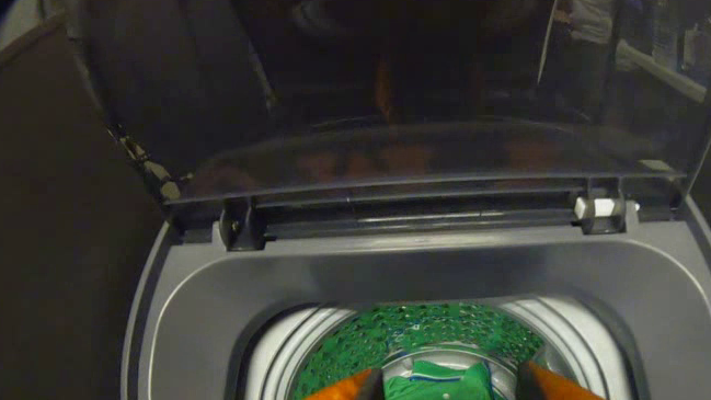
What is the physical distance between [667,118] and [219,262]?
11.97 inches

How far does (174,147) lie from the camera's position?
0.220m

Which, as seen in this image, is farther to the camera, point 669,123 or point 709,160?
point 709,160

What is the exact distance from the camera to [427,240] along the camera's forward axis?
21.2cm

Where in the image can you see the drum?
(409, 332)

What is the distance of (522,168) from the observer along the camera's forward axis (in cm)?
19.0

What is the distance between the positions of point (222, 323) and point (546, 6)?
0.307m

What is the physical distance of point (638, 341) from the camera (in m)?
0.170

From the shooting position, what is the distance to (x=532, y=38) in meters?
0.139

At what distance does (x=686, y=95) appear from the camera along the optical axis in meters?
0.128

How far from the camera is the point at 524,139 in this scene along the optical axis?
17.8 cm

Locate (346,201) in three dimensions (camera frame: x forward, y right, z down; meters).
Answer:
(0.233, -0.006, 0.001)

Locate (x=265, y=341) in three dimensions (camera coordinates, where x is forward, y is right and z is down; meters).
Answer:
(0.272, -0.081, 0.129)

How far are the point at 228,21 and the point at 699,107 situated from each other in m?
0.266

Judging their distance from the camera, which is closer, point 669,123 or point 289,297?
point 669,123

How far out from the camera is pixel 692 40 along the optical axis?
105 mm

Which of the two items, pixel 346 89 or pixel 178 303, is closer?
pixel 346 89

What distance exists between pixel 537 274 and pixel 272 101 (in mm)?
204

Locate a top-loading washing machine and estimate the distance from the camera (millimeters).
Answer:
[442, 275], 224 millimeters
